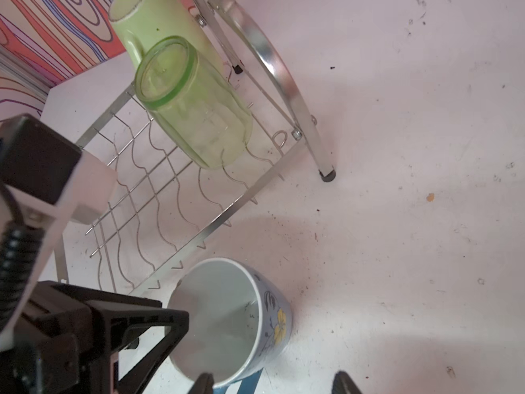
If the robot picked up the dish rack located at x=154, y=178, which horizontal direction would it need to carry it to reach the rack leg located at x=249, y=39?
right

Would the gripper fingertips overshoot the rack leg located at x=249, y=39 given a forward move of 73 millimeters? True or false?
false

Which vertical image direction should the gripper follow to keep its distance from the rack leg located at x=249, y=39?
down

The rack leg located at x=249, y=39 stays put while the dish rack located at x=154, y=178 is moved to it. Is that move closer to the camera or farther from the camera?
closer

